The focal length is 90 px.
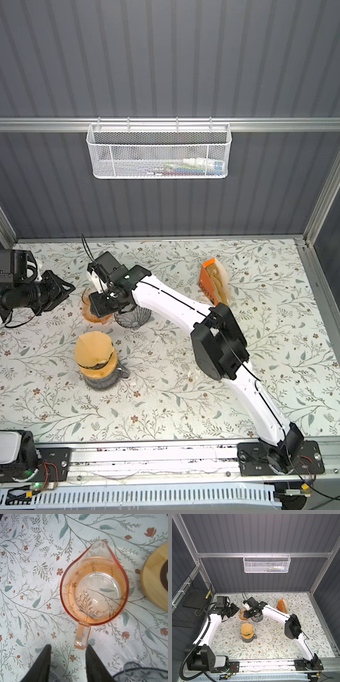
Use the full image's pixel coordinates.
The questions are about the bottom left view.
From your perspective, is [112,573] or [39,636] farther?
[39,636]

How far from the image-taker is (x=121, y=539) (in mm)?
188

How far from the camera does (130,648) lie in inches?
6.97

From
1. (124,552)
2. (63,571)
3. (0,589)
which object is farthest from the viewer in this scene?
(0,589)

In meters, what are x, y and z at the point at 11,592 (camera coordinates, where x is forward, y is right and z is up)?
(0.237, -0.205, 0.014)

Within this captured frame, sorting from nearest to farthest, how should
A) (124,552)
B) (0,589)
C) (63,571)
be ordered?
(124,552) < (63,571) < (0,589)

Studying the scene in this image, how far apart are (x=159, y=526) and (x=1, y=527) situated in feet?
1.33

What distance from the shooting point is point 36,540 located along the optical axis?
8.96 inches

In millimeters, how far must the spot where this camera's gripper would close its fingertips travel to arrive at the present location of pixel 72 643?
111

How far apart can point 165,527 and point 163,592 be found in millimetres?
106

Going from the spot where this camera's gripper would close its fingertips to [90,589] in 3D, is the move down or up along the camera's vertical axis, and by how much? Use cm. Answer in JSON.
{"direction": "up", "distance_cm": 6.4}

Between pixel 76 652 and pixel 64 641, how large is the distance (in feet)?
0.10

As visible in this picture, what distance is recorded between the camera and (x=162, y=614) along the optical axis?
172 millimetres

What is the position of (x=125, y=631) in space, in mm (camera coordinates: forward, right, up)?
(180, 70, -53)

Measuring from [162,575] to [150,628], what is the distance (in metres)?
0.08

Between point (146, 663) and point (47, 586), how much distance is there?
22.7 centimetres

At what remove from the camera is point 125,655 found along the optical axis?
0.18m

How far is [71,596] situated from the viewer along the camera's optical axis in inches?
7.94

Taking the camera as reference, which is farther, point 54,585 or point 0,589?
point 0,589

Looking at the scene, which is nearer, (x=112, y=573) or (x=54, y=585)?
(x=112, y=573)

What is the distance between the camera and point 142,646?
0.572 feet

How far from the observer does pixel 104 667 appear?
6.9cm

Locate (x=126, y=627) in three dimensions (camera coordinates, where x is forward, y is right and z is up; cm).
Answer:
(18.0, 7.1, -4.9)

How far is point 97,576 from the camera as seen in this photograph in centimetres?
19.3

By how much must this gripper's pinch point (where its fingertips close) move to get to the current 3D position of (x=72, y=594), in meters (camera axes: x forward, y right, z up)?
(0.108, -0.008, 0.055)

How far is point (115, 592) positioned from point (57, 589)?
12.1 centimetres

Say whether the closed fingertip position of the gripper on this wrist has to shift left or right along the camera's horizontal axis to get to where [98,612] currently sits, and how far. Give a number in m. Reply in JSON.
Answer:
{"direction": "right", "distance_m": 0.043}
